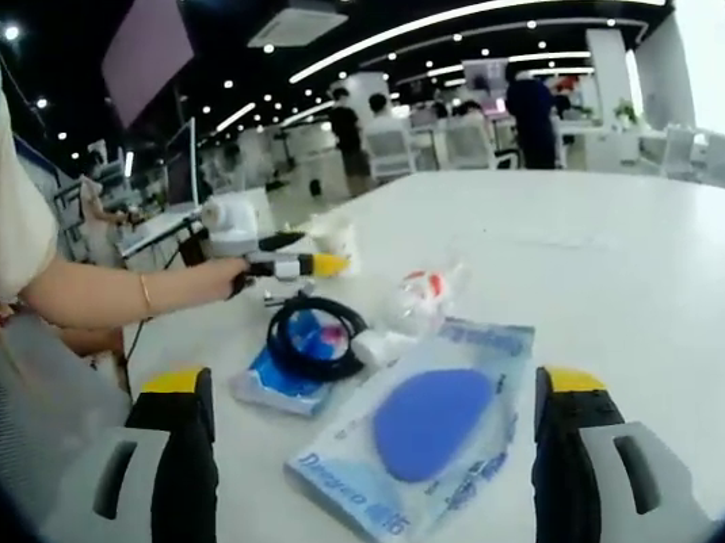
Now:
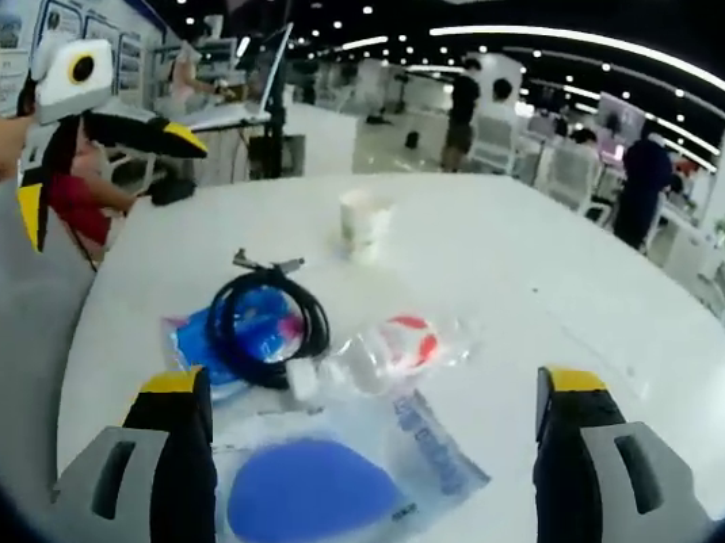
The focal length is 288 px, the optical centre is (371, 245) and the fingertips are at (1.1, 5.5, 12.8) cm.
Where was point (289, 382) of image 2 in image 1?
[362, 357]
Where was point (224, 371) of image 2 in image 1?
[309, 383]
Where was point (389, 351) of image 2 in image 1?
[415, 294]
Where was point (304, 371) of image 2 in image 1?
[371, 336]
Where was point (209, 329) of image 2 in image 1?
[277, 359]
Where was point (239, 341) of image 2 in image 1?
[306, 356]
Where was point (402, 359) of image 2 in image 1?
[426, 295]
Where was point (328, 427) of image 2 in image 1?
[410, 367]
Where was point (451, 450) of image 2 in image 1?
[496, 329]
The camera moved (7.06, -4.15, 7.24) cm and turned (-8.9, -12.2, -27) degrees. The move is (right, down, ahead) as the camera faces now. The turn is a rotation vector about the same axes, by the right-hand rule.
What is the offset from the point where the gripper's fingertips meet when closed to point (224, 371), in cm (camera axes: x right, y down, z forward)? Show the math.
Match in image 1: (309, 383)
Lens distortion: too large to triangulate
Estimated depth ≈ 19.4 cm
Right of the camera ≈ -11.9 cm
Down from the camera ≈ 10.2 cm
Offset = (right, down, depth) − fingertips = (-11.9, 10.2, 19.4) − (1.1, 5.5, 12.8) = (-13.0, 4.7, 6.6) cm
Between the fingers? no
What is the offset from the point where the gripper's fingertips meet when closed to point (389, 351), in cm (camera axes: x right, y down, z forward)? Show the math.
Match in image 1: (415, 294)
Lens distortion: small
Corrected for the turn = (415, 294) rotated by (8.9, 12.2, 27) degrees = (459, 281)
Shift in x = 459 − 389 = 70 px
Pixels from centre = 459 − 371 = 88 px
Depth = (focal length × move right − pixels from centre × move ahead) ÷ shift = (288 × 7.06 − 88 × 7.24) ÷ 70 = (2033.28 − 637.12) ÷ 70 = 1396.16 ÷ 70 = 19.9 cm
Right of the camera ≈ 1.3 cm
Down from the camera ≈ 7.7 cm
Offset = (right, down, depth) − fingertips = (1.3, 7.7, 19.9) − (1.1, 5.5, 12.8) = (0.2, 2.2, 7.1) cm
Between the fingers? no
